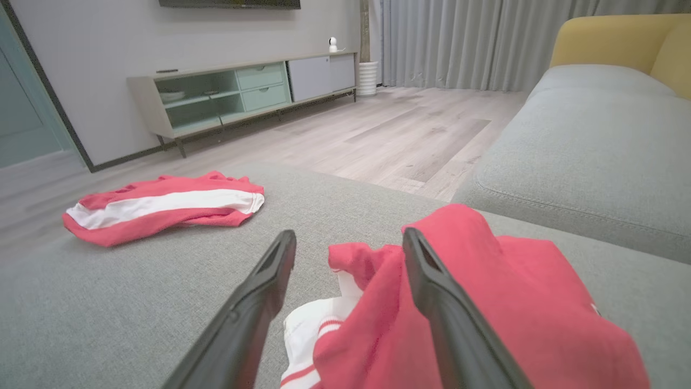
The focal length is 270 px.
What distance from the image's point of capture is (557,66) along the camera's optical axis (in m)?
1.83

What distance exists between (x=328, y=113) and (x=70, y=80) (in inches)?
70.30

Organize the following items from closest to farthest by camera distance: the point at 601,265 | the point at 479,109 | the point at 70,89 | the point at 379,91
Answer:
1. the point at 601,265
2. the point at 70,89
3. the point at 479,109
4. the point at 379,91

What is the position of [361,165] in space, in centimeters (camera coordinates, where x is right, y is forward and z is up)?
(8.2, 143.3, 27.6)

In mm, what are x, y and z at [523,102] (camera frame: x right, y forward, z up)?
(1646, 2425, 1057)

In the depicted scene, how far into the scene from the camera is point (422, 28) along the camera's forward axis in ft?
10.43

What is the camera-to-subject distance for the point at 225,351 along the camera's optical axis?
6.1 cm

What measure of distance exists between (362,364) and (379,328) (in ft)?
0.05

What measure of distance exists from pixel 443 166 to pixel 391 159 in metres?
0.28

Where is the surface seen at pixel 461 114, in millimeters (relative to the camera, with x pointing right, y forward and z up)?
(950, 2186, 843)

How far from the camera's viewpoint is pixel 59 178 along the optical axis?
1.65 m

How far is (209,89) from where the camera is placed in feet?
5.98

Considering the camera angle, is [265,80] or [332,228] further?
[265,80]

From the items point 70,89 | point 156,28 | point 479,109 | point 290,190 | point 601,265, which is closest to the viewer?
point 601,265

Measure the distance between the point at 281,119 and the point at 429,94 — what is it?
1701 mm

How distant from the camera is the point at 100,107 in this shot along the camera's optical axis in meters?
1.58

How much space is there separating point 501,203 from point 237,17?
2450 mm

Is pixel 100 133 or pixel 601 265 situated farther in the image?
pixel 100 133

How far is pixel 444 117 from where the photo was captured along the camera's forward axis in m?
2.13

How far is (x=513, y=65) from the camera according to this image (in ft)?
9.20

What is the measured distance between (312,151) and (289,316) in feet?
5.13

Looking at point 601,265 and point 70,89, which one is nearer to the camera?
point 601,265

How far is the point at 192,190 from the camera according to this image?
36.0 cm
